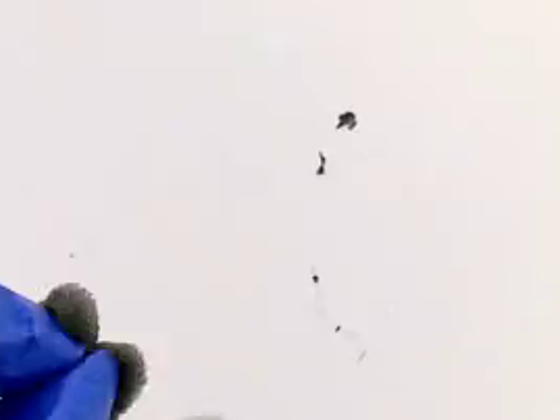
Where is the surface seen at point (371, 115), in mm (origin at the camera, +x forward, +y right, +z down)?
(158, 15, -15)

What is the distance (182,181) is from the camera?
17.8 centimetres

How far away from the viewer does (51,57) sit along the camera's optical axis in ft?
0.72

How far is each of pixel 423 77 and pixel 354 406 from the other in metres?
0.05

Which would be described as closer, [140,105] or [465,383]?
[465,383]

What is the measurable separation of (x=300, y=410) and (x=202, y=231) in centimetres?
4.1

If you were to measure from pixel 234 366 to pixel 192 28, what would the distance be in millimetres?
74

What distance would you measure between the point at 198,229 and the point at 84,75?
2.30 inches

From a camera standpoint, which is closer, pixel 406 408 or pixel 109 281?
pixel 406 408

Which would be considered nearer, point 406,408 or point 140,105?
point 406,408

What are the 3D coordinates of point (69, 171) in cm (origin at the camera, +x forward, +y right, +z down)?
(19.9, -4.5, -0.8)

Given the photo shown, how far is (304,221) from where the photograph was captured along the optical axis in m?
0.16

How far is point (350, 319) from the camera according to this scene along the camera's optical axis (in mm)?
146

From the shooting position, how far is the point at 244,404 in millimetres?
151

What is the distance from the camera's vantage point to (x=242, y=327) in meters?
0.16

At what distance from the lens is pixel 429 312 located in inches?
5.46

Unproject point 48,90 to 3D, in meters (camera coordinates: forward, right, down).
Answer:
(0.215, -0.053, -0.028)

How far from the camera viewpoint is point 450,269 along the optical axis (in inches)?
5.48

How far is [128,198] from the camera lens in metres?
0.18

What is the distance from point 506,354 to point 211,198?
64 millimetres

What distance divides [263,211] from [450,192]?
34 mm
